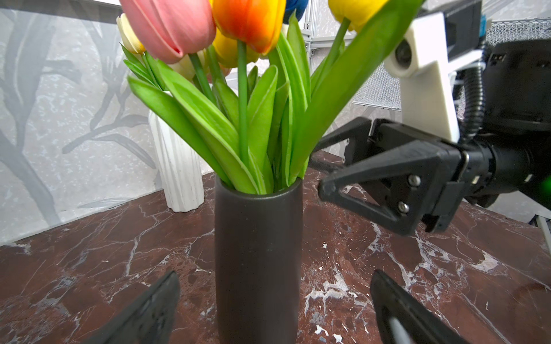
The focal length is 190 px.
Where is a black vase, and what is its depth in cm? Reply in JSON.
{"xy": [257, 221], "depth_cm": 13.1}
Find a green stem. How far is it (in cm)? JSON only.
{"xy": [242, 47], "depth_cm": 9.4}
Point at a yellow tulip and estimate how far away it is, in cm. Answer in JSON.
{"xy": [133, 44], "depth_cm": 28.7}
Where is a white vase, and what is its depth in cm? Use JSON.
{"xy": [178, 165], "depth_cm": 39.1}
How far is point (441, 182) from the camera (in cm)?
12.8
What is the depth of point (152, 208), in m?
0.446
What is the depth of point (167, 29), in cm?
8.3
